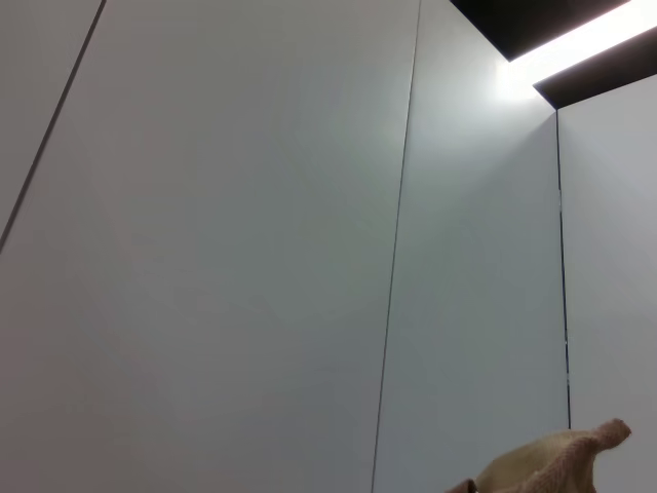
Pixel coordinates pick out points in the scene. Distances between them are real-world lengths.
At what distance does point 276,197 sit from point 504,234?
456mm

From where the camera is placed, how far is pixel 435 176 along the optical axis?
859 mm

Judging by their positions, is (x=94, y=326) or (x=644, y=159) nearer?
(x=94, y=326)

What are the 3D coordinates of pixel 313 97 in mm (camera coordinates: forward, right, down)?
(712, -9, -173)

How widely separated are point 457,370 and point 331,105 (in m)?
0.363

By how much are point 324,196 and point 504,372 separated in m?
0.379

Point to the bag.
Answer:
(561, 458)

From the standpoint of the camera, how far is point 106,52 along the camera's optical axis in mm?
533

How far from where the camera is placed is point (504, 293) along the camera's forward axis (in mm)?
914

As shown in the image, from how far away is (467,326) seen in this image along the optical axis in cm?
82.8

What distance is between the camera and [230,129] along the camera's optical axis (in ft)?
2.010

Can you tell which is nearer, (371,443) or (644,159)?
(371,443)

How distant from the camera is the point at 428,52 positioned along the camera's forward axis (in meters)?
0.910

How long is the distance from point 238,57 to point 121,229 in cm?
23.8

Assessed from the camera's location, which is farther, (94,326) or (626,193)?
(626,193)

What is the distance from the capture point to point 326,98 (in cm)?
72.8

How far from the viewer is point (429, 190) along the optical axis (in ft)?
2.758

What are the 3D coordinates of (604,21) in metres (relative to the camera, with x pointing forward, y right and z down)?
(1.266, 0.566, -0.458)
